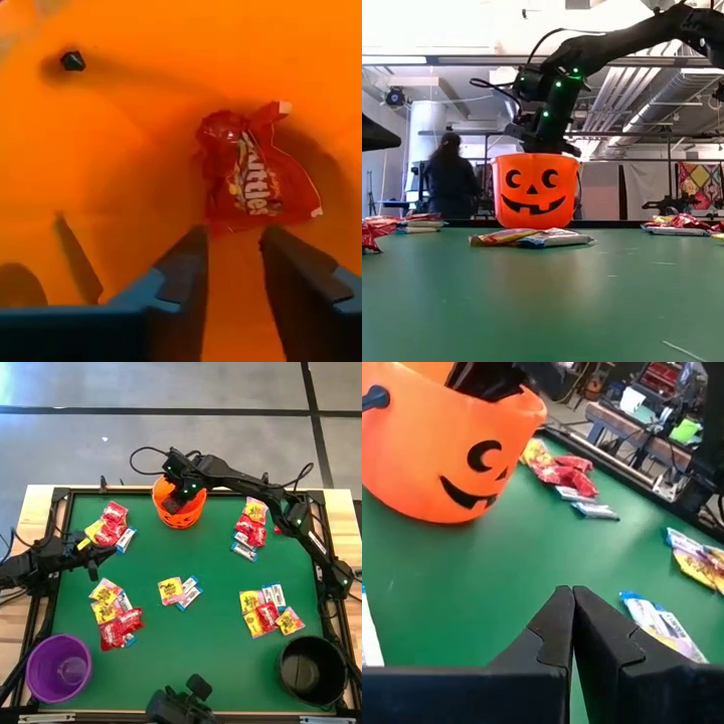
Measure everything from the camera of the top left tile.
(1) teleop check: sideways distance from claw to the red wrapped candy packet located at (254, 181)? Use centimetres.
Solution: Estimate: 1.4 centimetres right.
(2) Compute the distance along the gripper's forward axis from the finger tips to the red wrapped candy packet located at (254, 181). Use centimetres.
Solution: About 6.6 centimetres, forward only.
